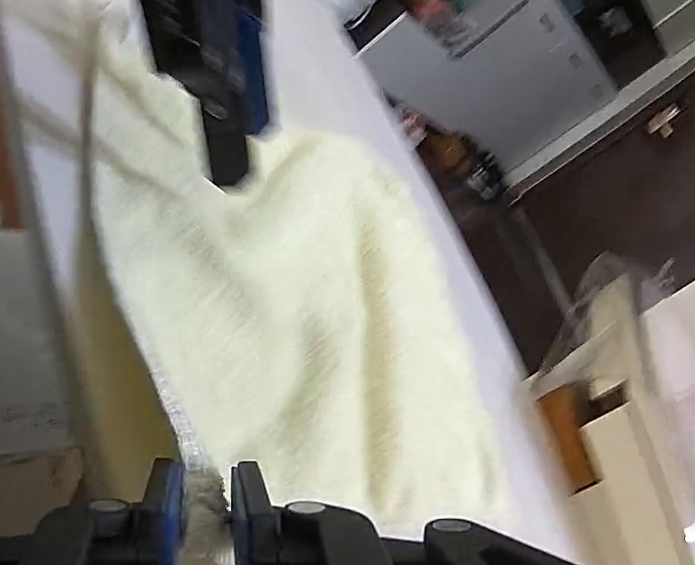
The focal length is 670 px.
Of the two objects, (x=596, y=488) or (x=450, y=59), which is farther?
(x=450, y=59)

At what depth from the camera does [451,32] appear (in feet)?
7.92

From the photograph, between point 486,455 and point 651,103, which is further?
point 651,103

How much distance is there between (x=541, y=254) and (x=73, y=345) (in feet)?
11.76

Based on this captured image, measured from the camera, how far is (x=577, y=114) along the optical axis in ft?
10.96

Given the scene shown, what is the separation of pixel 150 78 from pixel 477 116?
2.88 m

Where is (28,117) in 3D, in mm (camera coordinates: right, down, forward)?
(-116, -64, 223)

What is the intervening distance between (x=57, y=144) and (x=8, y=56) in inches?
1.87

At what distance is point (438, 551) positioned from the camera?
3.37 inches

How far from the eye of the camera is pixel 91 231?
0.22m

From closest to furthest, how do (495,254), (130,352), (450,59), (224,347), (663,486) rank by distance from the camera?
(130,352) → (224,347) → (663,486) → (450,59) → (495,254)

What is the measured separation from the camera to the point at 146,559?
0.285 feet

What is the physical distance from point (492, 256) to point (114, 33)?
2.76 metres

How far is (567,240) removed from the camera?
3505 millimetres

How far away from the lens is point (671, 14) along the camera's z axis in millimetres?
2776

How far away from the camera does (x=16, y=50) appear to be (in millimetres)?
237

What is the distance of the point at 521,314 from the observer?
2835mm

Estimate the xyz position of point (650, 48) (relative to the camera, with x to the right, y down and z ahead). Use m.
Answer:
(1.680, -1.243, 3.182)

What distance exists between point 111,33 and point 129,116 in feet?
0.20

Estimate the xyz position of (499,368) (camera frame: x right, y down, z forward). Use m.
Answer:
(0.110, 0.059, 0.468)

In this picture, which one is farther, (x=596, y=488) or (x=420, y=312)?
(x=596, y=488)

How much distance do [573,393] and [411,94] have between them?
2.34 meters

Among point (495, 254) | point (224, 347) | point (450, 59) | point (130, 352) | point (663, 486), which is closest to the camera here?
point (130, 352)
